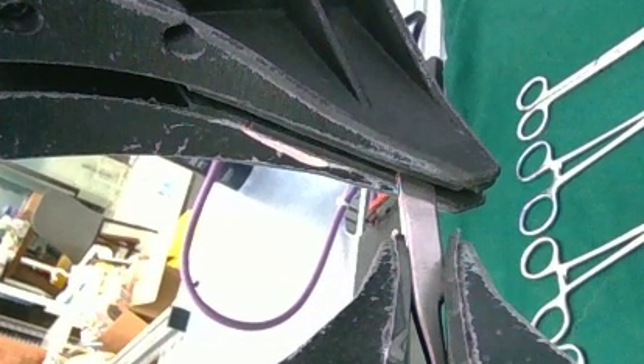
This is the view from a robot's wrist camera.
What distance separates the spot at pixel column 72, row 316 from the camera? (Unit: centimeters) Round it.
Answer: About 303 cm.
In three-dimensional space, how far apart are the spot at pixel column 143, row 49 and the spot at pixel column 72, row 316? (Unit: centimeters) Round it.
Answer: Looks like 308 cm.
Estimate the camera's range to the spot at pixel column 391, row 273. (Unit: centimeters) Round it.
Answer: Roughly 12 cm from the viewpoint.
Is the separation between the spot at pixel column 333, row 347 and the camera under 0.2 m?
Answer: yes
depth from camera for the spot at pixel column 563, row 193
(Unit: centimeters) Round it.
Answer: Its depth is about 38 cm.
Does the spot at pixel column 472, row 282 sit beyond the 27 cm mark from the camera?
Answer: no
